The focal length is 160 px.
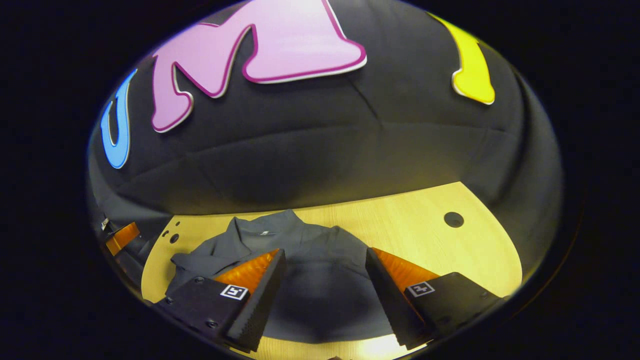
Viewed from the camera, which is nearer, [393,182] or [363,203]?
[393,182]

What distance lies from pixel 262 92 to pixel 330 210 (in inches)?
12.52

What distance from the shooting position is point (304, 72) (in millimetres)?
148

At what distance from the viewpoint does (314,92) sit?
17.4 cm

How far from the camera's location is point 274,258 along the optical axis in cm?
12.4

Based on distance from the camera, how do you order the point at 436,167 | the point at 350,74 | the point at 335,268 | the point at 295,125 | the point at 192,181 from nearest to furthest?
the point at 350,74
the point at 295,125
the point at 335,268
the point at 192,181
the point at 436,167

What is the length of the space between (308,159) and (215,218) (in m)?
0.397

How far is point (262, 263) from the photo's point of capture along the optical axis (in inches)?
4.50

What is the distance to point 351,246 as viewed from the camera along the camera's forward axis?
0.875ft

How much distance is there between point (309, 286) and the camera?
21.7 cm

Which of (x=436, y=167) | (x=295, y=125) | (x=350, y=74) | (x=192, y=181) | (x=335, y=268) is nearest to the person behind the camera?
(x=350, y=74)

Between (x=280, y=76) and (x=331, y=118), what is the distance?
0.319 ft

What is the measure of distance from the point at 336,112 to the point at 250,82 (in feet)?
0.412

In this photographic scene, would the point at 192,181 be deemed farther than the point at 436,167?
No

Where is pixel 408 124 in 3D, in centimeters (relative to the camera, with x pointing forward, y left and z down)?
(21.9, -14.5, -11.2)

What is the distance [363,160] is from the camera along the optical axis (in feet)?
0.913

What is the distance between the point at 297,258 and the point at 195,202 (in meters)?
0.326

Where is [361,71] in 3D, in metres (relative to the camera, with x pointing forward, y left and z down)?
(0.152, -0.052, -0.163)

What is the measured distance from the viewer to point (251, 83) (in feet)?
0.489

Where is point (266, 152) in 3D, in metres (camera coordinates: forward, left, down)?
(0.243, 0.087, -0.059)

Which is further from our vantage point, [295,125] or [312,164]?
[312,164]

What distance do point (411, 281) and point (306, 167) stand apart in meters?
0.247

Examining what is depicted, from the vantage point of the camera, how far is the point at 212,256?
0.287m
